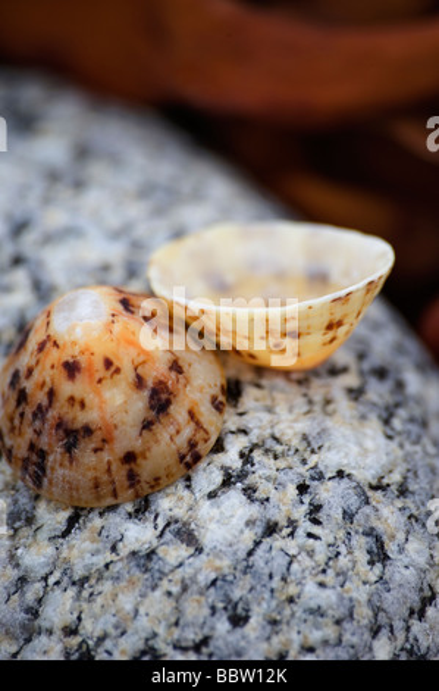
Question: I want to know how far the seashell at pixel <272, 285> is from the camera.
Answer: 14.2 centimetres

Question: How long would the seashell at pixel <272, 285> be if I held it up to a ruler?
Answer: 3.4 centimetres

